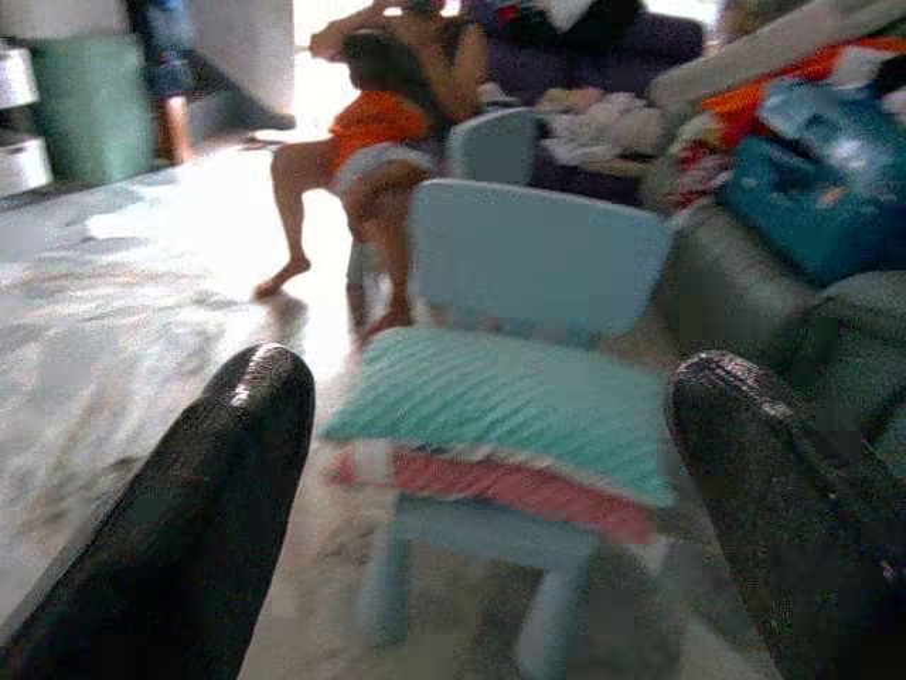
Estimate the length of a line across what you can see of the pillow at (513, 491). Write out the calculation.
Actual span ≈ 40.0 cm
Endpoints: (339, 455), (650, 520)
Span in the image = √((650 − 339)² + (520 − 455)²) = 318 px
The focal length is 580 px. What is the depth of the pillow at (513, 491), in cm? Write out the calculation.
Depth = focal length × actual span ÷ span in the image = 580 × 40.0 ÷ 318 = 73.0 cm
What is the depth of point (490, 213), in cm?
84.8
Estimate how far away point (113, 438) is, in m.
1.217
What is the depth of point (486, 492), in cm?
76.0
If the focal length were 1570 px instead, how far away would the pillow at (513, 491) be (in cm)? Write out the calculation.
Depth = focal length × actual span ÷ span in the image = 1570 × 40.0 ÷ 318 = 197.5 cm
